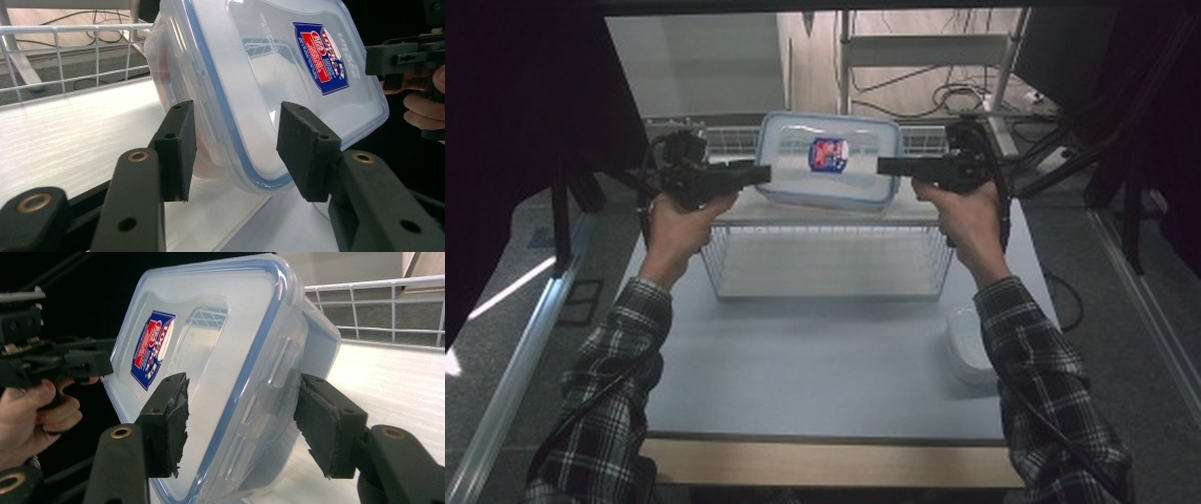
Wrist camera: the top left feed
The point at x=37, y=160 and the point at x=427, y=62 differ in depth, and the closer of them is the point at x=427, y=62.
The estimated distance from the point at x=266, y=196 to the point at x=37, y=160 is 0.36 meters.
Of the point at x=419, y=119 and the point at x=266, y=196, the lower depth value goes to the point at x=419, y=119.
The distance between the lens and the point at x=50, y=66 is 1.35 meters.
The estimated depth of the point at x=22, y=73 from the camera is 1.20 meters.
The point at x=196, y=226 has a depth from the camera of 0.32 meters.
